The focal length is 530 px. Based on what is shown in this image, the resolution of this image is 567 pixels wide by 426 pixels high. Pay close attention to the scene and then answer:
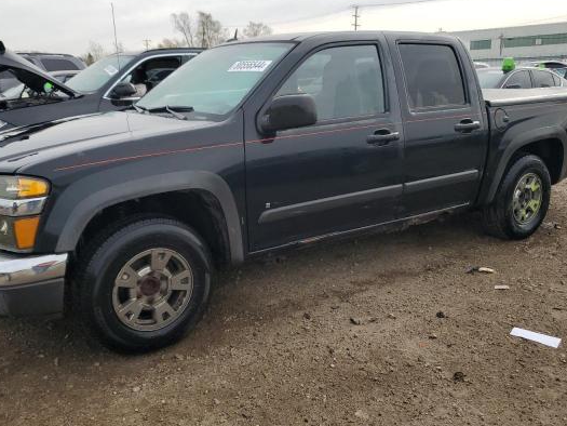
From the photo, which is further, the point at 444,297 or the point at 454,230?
the point at 454,230

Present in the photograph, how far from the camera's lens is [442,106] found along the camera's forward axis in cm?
421

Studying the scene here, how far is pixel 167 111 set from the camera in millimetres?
3590

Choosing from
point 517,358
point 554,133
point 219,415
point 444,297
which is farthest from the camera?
point 554,133

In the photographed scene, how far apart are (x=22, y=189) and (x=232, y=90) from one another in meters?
1.48

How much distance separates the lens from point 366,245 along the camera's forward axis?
489 cm

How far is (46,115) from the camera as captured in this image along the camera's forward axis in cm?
552

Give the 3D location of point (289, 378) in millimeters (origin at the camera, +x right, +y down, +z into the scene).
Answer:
(34, 895, 2868)

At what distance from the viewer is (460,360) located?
120 inches

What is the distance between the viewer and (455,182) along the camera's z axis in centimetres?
434

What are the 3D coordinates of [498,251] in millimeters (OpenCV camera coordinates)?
(1907, 340, 4782)

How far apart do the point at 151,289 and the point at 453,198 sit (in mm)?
2630

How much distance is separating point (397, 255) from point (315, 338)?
1.67 metres

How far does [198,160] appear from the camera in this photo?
304 cm

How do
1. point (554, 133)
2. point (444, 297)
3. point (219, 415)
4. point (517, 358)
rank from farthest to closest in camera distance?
point (554, 133), point (444, 297), point (517, 358), point (219, 415)

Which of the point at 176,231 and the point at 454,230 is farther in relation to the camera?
the point at 454,230

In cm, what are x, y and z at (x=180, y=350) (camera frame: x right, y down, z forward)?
(-61, 82, 314)

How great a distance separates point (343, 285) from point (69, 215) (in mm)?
2158

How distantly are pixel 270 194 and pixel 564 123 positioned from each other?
11.0 feet

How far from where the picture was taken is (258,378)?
288 centimetres

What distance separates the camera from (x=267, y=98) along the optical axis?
10.9 ft

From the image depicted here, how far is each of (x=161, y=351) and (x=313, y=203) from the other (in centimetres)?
134

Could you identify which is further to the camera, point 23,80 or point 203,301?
point 23,80
